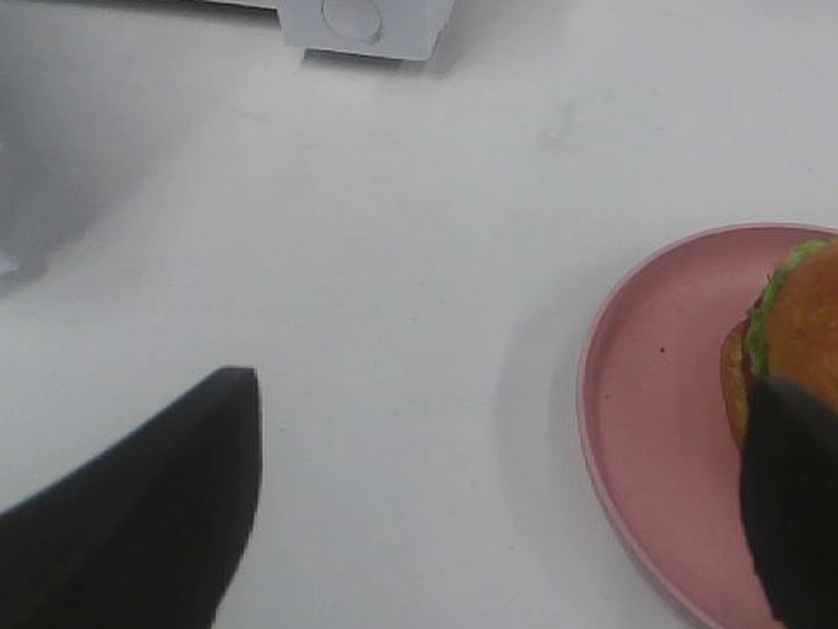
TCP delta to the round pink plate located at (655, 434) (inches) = 2.6 right, 6.0 down, 8.3 forward
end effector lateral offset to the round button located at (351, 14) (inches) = 3.4 left
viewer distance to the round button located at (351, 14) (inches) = 20.0
